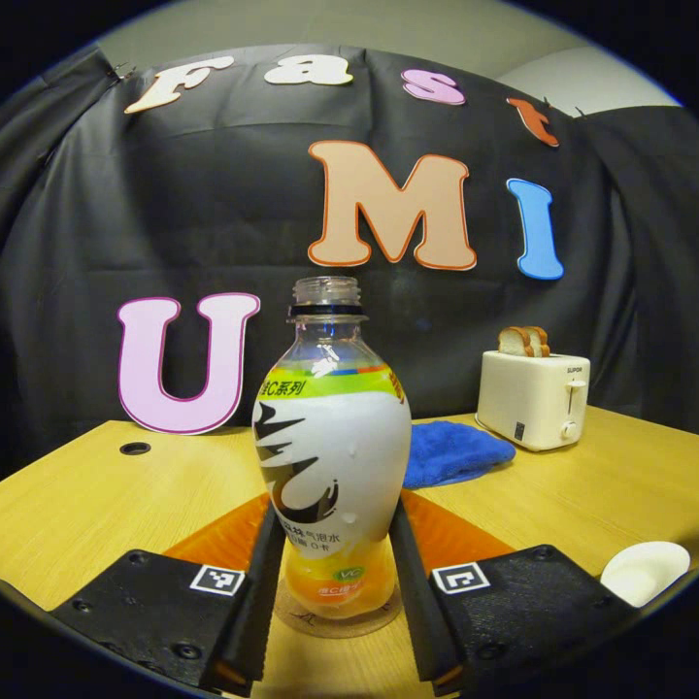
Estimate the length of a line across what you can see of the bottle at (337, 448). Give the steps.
True size ~ 5.1 cm
Endpoints: (256, 448), (409, 448)
Apparent size = 409 - 256 = 153 px
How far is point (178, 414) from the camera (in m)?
0.511
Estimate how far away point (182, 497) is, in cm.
28.6
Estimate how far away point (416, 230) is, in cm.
53.3
